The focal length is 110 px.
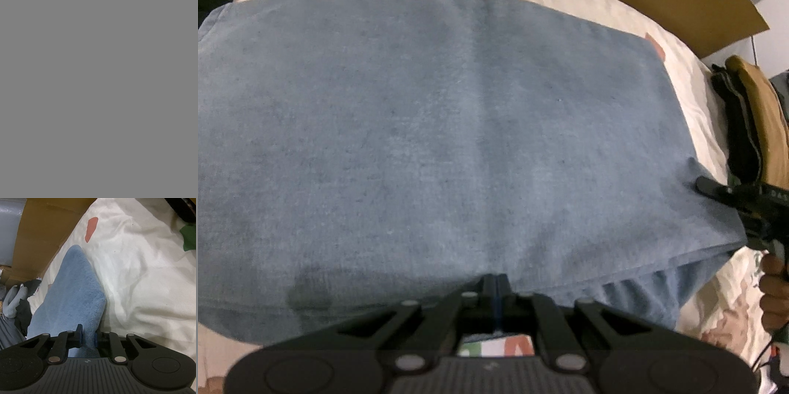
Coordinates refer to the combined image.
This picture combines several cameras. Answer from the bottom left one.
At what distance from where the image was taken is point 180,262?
0.319 ft

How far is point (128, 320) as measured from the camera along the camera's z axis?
145 millimetres

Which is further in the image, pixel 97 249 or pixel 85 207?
pixel 85 207

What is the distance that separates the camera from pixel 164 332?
4.09 inches

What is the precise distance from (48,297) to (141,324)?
0.277 meters

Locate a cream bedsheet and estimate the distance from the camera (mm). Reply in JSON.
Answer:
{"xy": [149, 273], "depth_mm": 127}

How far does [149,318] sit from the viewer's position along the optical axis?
120mm

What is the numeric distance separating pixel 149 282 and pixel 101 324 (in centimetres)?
10.0

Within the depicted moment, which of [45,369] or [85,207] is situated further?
[85,207]

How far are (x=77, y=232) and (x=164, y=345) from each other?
363 mm

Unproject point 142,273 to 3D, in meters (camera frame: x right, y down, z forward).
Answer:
(0.059, -0.030, 0.137)

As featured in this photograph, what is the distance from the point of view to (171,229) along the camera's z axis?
10.0 centimetres

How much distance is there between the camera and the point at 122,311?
0.512 feet

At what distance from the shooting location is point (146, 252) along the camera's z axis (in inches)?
5.35

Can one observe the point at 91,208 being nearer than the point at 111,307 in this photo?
No

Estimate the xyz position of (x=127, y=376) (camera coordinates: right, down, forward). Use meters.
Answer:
(0.016, 0.040, 0.043)

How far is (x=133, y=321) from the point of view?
0.453ft

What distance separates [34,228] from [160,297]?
489 mm
